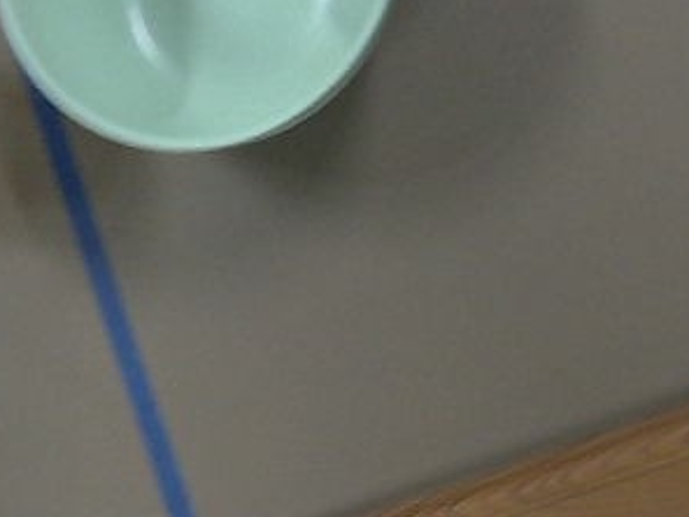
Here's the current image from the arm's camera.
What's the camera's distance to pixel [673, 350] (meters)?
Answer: The scene depth at pixel [673, 350] is 0.351 m.
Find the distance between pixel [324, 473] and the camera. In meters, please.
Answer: In this image, the depth of pixel [324, 473] is roughly 0.371 m.
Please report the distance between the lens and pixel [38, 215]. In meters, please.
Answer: Pixel [38, 215] appears at a camera distance of 0.403 m.
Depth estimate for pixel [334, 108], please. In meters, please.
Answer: Pixel [334, 108] appears at a camera distance of 0.382 m.
